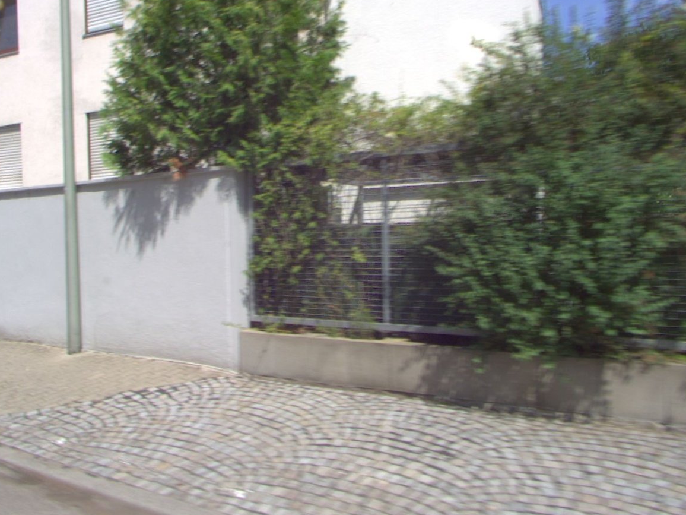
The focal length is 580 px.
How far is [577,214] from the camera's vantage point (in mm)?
4231

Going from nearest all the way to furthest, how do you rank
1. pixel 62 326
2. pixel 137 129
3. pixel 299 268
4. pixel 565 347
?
pixel 565 347 < pixel 299 268 < pixel 137 129 < pixel 62 326

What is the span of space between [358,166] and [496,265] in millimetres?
1704

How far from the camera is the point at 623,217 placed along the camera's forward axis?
4084 millimetres

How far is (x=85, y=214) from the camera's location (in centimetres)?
678

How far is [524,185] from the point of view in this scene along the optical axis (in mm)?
4311

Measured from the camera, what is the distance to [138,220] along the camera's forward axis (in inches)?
251

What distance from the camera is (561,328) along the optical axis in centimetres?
459

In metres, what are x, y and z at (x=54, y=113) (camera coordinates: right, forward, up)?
(-5.52, 10.61, 2.64)

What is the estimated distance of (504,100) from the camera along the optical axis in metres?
4.56

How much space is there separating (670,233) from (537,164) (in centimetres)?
95

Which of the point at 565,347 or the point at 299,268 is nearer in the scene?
the point at 565,347

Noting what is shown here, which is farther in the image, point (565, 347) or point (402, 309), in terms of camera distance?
point (402, 309)

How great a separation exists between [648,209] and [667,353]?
1150 mm

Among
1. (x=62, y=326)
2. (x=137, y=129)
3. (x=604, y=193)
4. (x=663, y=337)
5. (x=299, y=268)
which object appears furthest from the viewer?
(x=62, y=326)

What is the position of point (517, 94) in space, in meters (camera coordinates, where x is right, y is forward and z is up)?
(1.32, 4.57, 1.20)

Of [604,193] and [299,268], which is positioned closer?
[604,193]

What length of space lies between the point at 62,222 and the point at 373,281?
13.2ft

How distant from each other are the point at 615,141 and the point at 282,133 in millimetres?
2884

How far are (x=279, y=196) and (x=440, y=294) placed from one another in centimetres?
181

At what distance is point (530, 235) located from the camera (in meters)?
4.59

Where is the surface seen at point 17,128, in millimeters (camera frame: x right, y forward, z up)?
(-6532, 11065, 2493)

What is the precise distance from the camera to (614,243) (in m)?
4.05
